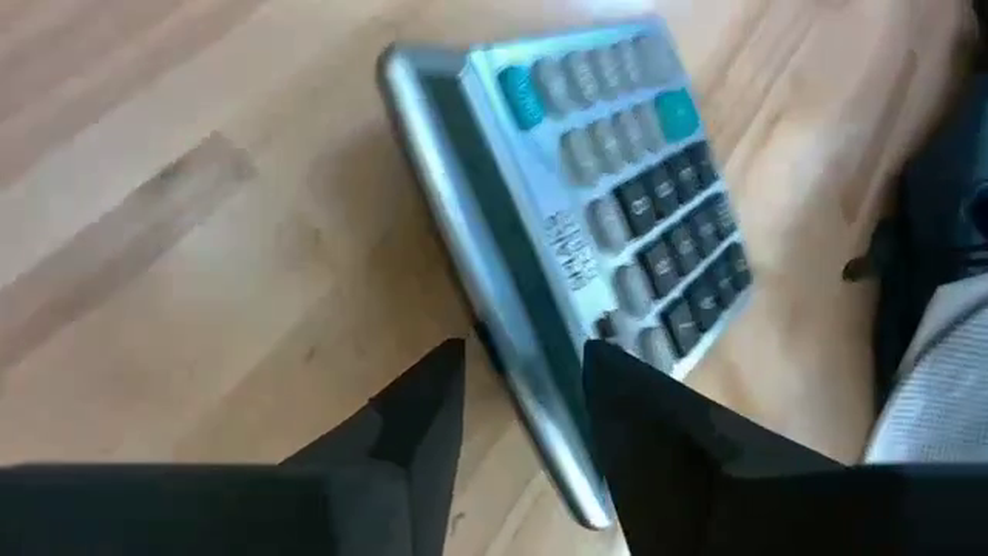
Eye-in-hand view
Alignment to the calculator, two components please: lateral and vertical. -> Right 2mm / up 48mm
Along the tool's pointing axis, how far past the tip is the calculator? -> 22mm
